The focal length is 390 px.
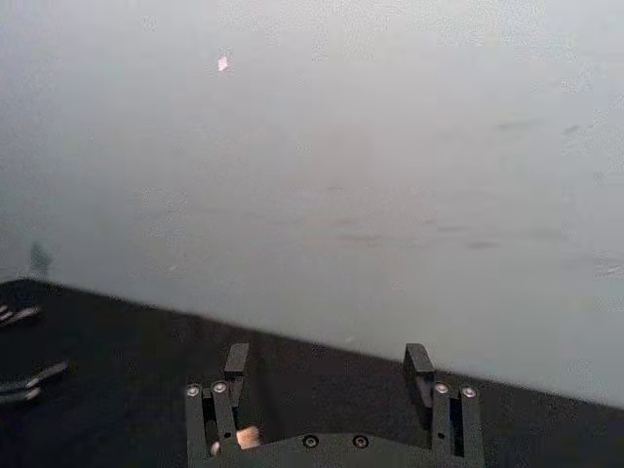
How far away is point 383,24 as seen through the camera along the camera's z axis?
14.22 inches

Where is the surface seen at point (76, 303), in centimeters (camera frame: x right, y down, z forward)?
(-40.5, 12.1, 66.2)

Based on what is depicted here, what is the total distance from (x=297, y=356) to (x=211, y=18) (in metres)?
0.418

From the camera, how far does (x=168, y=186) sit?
541 mm

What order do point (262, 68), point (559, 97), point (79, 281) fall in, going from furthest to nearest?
point (79, 281)
point (262, 68)
point (559, 97)

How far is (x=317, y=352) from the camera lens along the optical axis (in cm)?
50.4

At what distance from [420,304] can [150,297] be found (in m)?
0.443

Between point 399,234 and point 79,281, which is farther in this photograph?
point 79,281

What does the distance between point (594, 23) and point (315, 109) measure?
0.819 feet

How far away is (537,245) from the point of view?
0.378m

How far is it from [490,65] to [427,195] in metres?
0.132

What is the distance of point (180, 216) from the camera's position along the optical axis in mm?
552

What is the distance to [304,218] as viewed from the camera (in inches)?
18.61

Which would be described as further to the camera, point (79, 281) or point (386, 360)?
point (79, 281)

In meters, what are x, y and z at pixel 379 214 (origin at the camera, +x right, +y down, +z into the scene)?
(0.079, -0.023, 0.432)

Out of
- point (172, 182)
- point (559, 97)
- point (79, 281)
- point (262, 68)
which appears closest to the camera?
point (559, 97)

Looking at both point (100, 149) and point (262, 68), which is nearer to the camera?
point (262, 68)

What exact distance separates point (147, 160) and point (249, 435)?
0.381m

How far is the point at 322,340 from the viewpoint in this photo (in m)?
0.531

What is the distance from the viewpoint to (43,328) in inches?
23.71

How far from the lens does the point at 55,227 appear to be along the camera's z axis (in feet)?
2.234

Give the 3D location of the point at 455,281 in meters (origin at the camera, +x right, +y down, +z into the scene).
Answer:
(0.162, 0.052, 0.425)

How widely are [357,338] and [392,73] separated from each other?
0.324m
